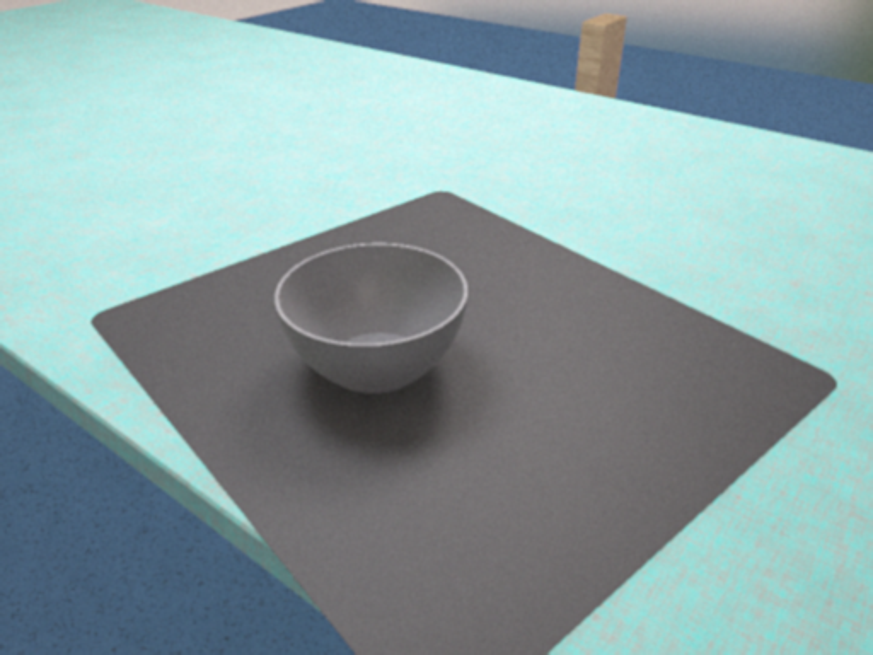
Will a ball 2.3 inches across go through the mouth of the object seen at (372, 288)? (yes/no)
yes
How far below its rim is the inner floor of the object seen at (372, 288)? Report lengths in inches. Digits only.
2.4
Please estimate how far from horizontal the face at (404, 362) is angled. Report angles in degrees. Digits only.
75
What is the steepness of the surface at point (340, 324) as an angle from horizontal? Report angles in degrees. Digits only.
51
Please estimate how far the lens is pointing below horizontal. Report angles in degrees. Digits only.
35
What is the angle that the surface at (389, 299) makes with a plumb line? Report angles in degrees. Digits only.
32
